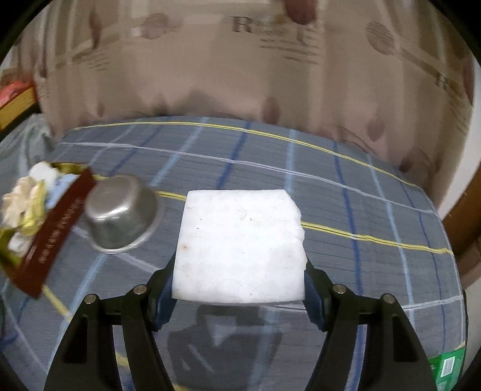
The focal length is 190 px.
the white foam slab depth from viewpoint (inches): 3.8
breadth of the white foam slab (inches): 2.7
